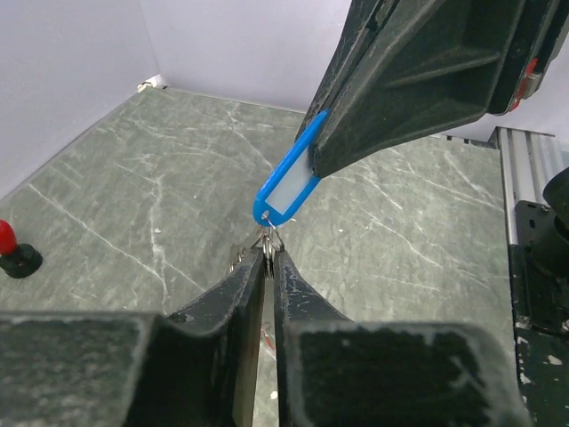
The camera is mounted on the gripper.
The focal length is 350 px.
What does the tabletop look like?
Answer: It is a grey-green, stone-like surface with pale veins.
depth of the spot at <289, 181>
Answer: 0.126 m
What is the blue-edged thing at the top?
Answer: It looks like a small tag with a blue rim and a pale centre, held in black jaws.
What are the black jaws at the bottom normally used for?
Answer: They are normally used for gripping and holding objects.
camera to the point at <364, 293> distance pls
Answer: 0.409 m
